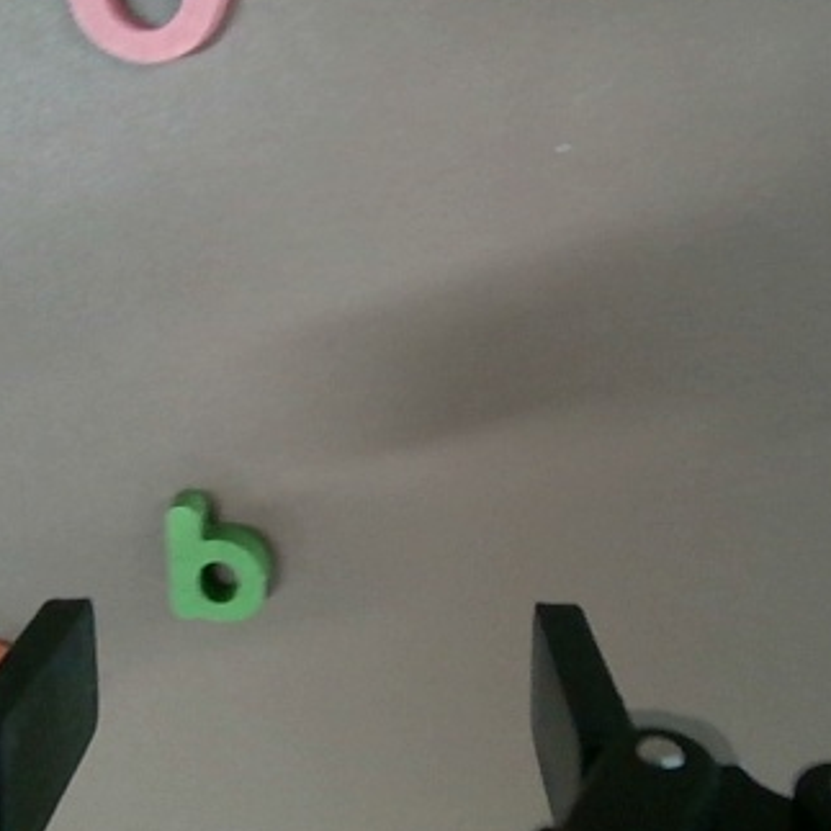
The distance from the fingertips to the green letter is 0.09 metres.
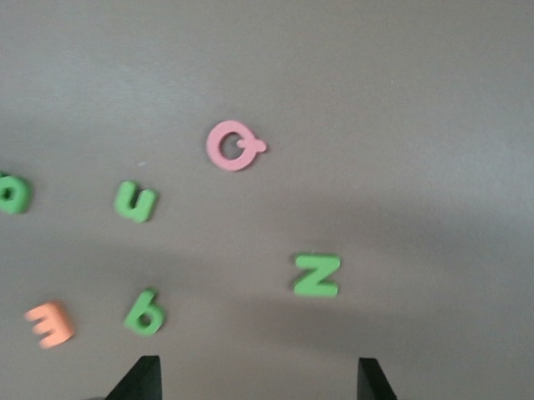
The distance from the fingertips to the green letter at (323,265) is 0.13 metres.
